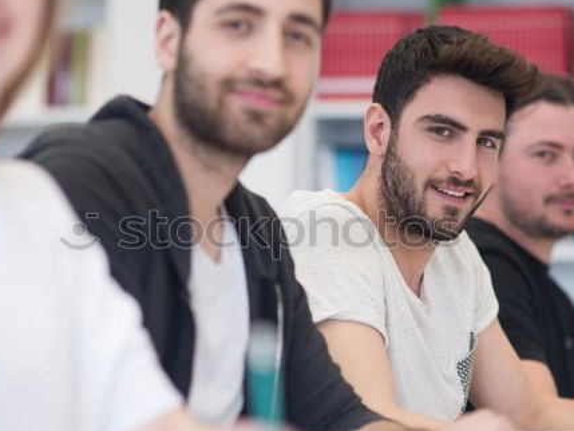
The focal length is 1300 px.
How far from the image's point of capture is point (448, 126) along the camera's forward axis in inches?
83.7

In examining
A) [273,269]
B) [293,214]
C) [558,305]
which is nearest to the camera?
[273,269]

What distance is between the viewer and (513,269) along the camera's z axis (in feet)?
8.58

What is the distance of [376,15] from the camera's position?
3.73m

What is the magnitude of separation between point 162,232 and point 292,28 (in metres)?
0.25

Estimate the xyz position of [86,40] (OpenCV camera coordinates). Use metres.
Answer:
(-0.60, -0.52, 3.88)

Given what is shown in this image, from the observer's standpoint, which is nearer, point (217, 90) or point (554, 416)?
point (217, 90)

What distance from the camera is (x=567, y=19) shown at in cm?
363

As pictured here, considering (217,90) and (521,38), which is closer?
(217,90)

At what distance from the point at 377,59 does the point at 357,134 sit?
12.5 inches

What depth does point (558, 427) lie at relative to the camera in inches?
92.3

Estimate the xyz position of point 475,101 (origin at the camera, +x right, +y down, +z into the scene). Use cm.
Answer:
(31, -19, 212)

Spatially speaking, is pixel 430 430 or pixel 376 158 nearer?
pixel 430 430

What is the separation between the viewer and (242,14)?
1.35 metres

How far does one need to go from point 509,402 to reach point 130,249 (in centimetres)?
116

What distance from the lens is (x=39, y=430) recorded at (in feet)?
2.85

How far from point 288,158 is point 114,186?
2339mm

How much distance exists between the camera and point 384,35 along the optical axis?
372 centimetres

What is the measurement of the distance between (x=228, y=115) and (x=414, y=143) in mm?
795

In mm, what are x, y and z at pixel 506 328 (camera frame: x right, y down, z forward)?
(420, 216, 2502)

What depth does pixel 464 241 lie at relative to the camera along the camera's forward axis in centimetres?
238

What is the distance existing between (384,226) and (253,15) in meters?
0.80

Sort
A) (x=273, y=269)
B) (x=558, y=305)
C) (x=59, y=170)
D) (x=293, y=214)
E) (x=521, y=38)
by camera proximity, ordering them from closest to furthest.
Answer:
(x=59, y=170)
(x=273, y=269)
(x=293, y=214)
(x=558, y=305)
(x=521, y=38)
